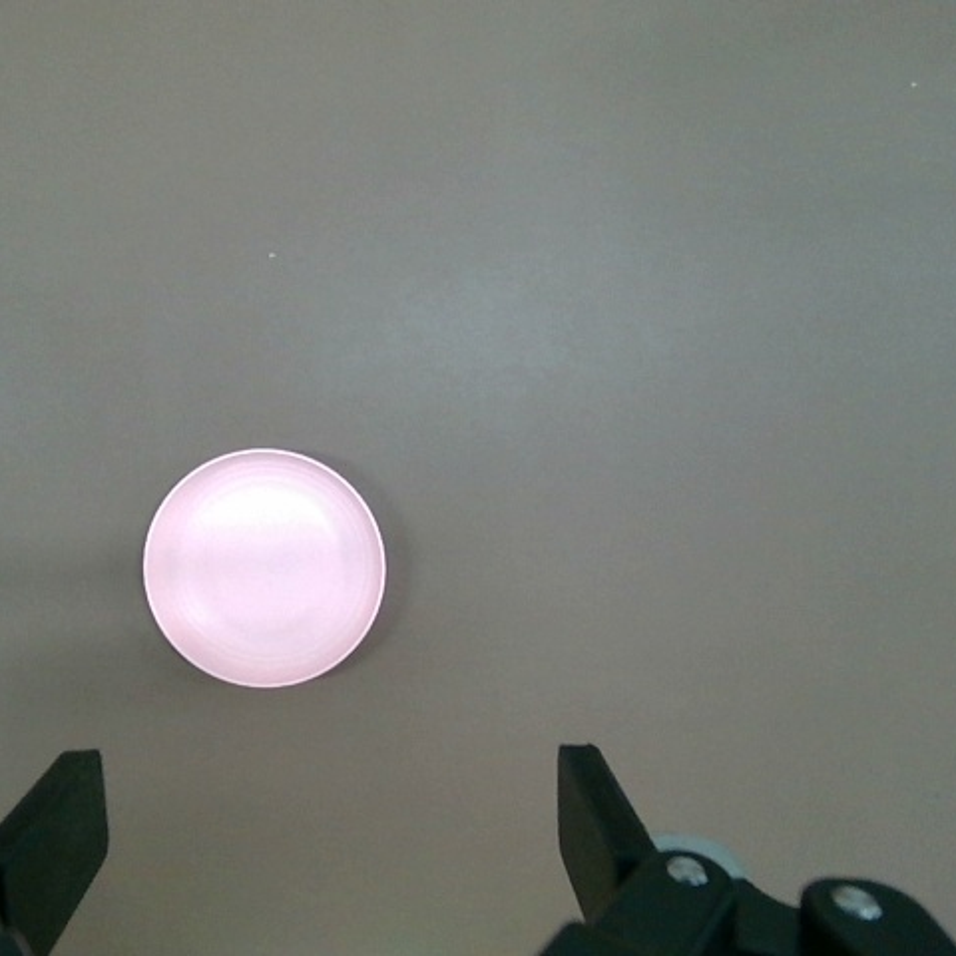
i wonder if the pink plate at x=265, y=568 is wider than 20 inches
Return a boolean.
false
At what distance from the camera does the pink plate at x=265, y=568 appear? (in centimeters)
64.4 centimeters
